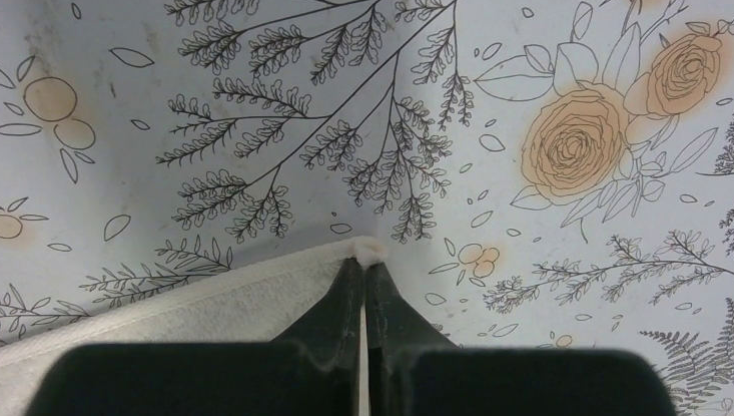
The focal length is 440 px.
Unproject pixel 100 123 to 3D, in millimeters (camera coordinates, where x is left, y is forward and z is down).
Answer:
(73, 118, -23)

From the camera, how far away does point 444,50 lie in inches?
4.96

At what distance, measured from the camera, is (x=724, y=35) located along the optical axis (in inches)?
5.49

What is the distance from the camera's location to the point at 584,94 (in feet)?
0.46

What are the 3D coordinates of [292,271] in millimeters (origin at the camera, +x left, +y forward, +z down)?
(25, 148, 22)

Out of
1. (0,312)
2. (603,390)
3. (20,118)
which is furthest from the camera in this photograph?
(0,312)

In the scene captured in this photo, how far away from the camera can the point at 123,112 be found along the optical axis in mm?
118

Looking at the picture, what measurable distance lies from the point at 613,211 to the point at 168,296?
16.3 centimetres

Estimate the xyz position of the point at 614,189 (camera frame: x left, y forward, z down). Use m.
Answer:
(-0.091, 0.159, -0.007)

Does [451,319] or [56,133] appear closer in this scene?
[56,133]

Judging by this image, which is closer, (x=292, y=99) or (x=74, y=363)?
(x=74, y=363)

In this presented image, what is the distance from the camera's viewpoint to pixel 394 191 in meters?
0.14

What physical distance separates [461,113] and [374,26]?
0.04m

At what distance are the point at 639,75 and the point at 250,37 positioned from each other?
0.399ft

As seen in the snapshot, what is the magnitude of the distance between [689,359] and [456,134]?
0.18 m

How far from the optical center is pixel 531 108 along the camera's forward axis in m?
0.14

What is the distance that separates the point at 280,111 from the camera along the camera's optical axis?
0.12 metres

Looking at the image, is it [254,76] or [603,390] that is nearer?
[603,390]

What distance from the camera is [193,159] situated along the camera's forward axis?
12.7cm

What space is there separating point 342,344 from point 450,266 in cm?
9.0

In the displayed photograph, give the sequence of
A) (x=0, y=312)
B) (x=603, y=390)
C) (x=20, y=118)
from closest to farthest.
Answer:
(x=603, y=390)
(x=20, y=118)
(x=0, y=312)

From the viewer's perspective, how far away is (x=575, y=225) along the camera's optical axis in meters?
0.16

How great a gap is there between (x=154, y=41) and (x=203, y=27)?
0.043ft
